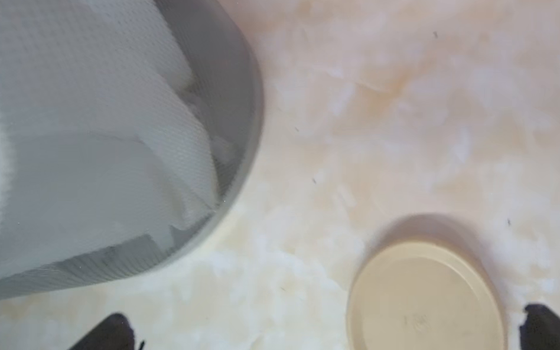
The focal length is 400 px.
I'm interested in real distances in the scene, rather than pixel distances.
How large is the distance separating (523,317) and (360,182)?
113mm

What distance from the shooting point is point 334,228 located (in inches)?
10.30

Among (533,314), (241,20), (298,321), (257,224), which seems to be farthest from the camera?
(241,20)

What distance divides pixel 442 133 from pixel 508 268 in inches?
3.17

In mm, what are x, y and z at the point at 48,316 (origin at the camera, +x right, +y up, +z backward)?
(-169, -94, -340)

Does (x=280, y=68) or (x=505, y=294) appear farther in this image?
(x=280, y=68)

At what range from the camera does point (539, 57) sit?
8.83 inches

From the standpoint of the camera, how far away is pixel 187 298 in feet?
0.972

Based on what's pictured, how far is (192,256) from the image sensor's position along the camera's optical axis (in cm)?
30.1

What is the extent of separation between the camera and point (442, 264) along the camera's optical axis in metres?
0.216

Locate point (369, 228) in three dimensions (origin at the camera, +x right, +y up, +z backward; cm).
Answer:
(5.8, -3.0, -25.3)

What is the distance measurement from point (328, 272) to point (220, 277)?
0.076 m

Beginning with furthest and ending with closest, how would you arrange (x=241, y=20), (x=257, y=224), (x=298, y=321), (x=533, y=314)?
(x=241, y=20)
(x=257, y=224)
(x=298, y=321)
(x=533, y=314)

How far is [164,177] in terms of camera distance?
227 millimetres

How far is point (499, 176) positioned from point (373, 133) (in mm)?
81

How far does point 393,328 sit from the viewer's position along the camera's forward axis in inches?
8.78

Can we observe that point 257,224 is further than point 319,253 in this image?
Yes

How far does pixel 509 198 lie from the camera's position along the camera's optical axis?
222mm

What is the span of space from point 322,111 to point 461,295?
0.451 feet

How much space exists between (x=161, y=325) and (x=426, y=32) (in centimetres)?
26.1

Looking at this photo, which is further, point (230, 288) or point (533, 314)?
point (230, 288)

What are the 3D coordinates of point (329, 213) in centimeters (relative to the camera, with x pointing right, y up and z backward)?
(3.4, -2.2, -26.4)

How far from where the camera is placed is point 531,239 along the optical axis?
215 millimetres
